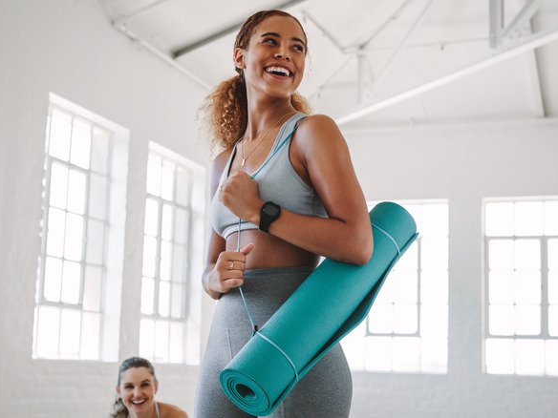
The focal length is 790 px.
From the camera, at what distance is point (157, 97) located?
27.7ft

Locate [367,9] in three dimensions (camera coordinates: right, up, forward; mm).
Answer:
(1022, 2316, 9137)

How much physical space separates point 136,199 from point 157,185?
925 mm

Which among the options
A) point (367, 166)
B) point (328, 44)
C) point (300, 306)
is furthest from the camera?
point (367, 166)

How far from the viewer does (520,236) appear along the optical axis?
422 inches

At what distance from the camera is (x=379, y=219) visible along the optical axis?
1420 mm

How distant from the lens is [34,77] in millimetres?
6426

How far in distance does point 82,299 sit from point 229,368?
648 centimetres

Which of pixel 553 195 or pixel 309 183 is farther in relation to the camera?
pixel 553 195

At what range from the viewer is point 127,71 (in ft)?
25.7

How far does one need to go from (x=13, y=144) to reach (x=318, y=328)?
5393mm

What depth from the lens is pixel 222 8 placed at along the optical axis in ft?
26.4

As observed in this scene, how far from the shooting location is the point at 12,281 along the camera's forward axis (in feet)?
20.0

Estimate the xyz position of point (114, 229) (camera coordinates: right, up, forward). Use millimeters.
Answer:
(-1621, -202, 7760)

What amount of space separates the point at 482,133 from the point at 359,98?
2.22m

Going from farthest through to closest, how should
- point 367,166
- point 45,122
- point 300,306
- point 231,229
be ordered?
point 367,166, point 45,122, point 231,229, point 300,306

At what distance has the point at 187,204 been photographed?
946 cm

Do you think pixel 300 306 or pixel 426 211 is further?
pixel 426 211

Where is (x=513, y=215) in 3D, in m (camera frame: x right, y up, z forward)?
(3.22, -0.09, 10.84)

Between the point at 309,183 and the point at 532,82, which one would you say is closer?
the point at 309,183

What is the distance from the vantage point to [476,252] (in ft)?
35.0

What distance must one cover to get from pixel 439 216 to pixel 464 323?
1557mm

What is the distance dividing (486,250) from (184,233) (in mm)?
4257
